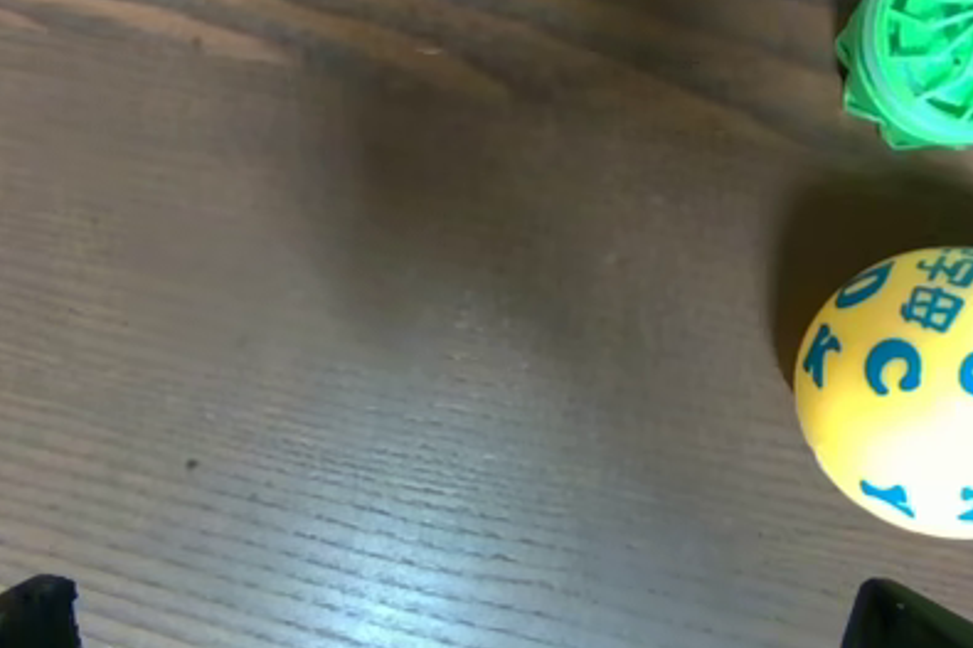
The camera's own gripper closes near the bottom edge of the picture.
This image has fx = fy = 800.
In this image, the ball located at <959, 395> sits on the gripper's right.
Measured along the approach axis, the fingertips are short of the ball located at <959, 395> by 6.6 centimetres.
